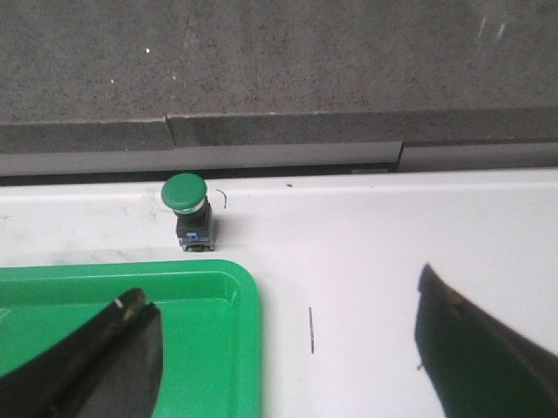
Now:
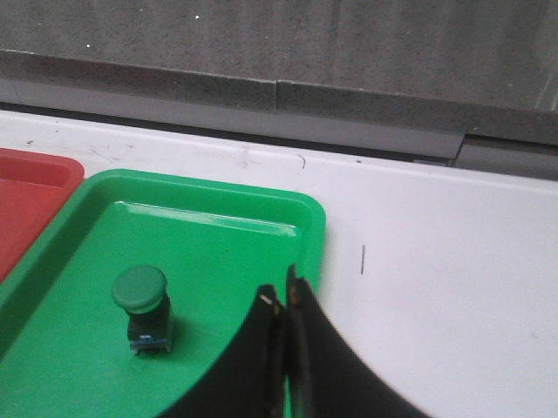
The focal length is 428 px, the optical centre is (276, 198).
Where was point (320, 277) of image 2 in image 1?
[262, 368]
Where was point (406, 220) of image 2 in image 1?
[353, 260]
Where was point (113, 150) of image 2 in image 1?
out of view
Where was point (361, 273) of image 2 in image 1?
[312, 351]
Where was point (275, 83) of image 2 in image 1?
[165, 120]
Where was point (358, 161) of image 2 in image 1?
[289, 185]
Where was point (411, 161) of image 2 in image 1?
[350, 173]
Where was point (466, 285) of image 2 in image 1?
hidden
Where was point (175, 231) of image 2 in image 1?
hidden
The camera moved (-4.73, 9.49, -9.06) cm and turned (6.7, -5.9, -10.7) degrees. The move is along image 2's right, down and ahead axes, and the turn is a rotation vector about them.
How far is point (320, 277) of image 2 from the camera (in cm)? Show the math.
Same point in image 1: (262, 368)
Lens distortion: small
With the camera's turn undone = (262, 368) rotated by (-6.7, 5.9, 10.7) degrees = (268, 427)
Disparity in y = 427 - 277 = 150 px
Pixels from centre = 427 - 198 = 229 px
Depth = (focal length · move down - pixels from centre · move ahead) / disparity = (428 · 9.49 - 229 · (-9.06)) / 150 = (4061.72 - (-2074.74)) / 150 = 6136.46 / 150 = 40.9 cm
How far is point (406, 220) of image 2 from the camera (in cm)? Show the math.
Same point in image 1: (353, 260)
Lens distortion: small
With the camera's turn undone = (353, 260) rotated by (-6.7, 5.9, 10.7) degrees = (384, 332)
Disparity in y = 332 - 220 = 112 px
Pixels from centre = 332 - 198 = 134 px
Depth = (focal length · move down - pixels from centre · move ahead) / disparity = (428 · 9.49 - 134 · (-9.06)) / 112 = (4061.72 - (-1214.04)) / 112 = 5275.76 / 112 = 47.1 cm
